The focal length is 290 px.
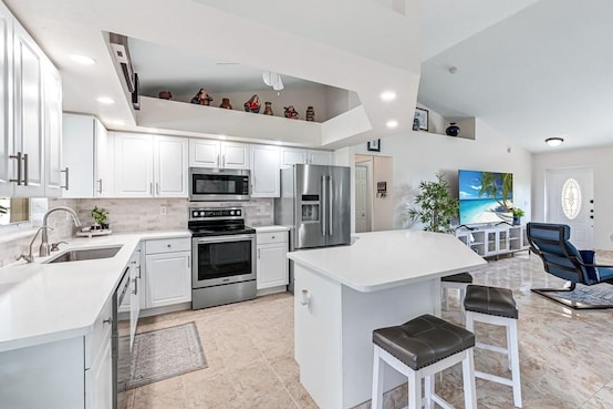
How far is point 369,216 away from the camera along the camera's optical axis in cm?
571

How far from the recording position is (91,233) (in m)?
3.23

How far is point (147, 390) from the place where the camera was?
219cm

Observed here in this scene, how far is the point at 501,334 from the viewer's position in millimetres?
2807

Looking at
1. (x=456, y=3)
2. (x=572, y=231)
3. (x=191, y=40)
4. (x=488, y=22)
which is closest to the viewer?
(x=191, y=40)

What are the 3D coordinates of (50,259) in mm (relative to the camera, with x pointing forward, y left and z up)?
(2157, 1771, -379)

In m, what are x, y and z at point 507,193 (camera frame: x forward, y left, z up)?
(6.39, -4.53, 0.26)

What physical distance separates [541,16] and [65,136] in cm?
525

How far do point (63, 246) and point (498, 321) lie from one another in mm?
3389

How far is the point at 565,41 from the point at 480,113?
2.36 metres

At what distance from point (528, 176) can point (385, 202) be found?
4.82m

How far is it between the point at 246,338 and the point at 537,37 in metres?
5.03

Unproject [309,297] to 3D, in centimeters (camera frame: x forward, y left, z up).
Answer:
(201, -3, -62)

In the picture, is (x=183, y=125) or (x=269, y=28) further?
(x=183, y=125)

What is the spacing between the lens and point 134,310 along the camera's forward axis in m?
2.64

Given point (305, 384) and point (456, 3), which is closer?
point (305, 384)

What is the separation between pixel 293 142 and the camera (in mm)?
4113

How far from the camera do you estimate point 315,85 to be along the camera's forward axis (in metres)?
4.80

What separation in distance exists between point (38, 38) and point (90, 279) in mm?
1263

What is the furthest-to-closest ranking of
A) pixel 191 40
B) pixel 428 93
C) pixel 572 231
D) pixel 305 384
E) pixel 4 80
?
pixel 572 231, pixel 428 93, pixel 305 384, pixel 191 40, pixel 4 80

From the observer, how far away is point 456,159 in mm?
6026

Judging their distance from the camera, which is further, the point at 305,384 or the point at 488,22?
the point at 488,22

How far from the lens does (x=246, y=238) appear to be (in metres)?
3.85
